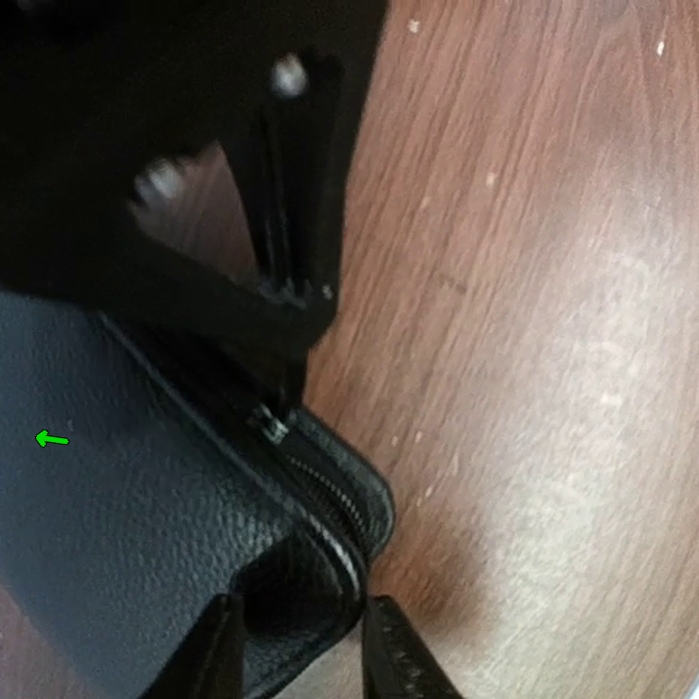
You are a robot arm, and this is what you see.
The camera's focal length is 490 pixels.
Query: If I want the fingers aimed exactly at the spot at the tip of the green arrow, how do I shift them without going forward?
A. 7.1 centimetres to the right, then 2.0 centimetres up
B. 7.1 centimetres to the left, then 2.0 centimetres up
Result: B.
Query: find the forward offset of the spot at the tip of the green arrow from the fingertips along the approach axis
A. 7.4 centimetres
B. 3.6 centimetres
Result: B.
